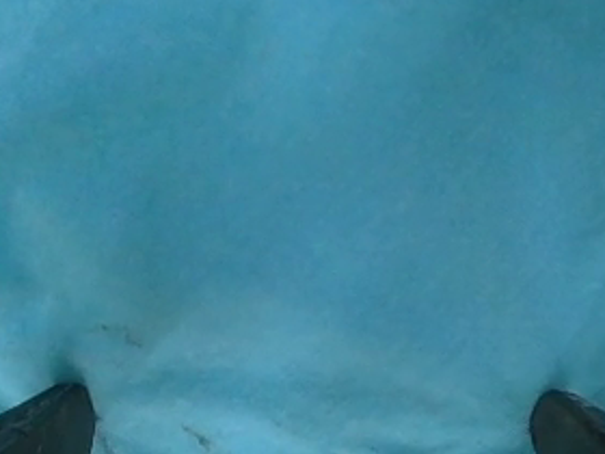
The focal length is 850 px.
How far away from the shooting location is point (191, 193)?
132 mm

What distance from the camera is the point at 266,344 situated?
0.139 m

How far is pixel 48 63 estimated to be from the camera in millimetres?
126

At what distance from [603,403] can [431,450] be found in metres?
0.031

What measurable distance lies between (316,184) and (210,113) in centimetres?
1.9

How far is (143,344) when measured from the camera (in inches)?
5.53

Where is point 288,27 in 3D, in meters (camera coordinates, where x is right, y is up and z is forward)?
(-0.002, 0.028, 0.123)

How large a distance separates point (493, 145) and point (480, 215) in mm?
11

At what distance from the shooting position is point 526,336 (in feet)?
0.454

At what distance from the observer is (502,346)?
13.9 centimetres

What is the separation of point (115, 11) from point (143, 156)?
0.021 metres

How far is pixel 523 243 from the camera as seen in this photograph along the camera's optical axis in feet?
0.437

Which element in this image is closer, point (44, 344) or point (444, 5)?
point (444, 5)

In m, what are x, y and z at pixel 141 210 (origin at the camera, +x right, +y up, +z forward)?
(-0.025, 0.002, 0.133)

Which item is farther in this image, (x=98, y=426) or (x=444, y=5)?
(x=98, y=426)

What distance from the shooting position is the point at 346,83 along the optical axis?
12.6 cm

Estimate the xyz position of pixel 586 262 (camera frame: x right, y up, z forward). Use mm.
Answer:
(45, -6, 134)

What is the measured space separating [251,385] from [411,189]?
0.043m

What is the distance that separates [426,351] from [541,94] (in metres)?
0.045

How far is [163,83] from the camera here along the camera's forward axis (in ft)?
0.416
